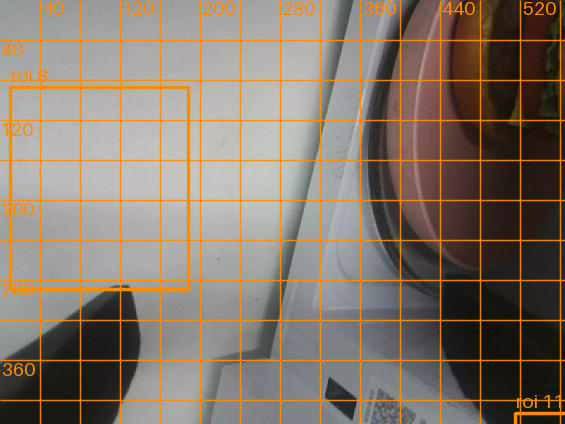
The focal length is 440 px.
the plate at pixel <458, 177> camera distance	300 mm
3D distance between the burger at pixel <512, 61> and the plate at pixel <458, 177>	84 mm
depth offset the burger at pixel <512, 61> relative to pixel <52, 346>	161 mm
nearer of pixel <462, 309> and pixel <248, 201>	Pixel <462, 309>
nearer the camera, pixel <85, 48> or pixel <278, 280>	Pixel <85, 48>
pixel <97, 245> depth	227 mm
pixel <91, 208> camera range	225 mm
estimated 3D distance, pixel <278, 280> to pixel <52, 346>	227 mm
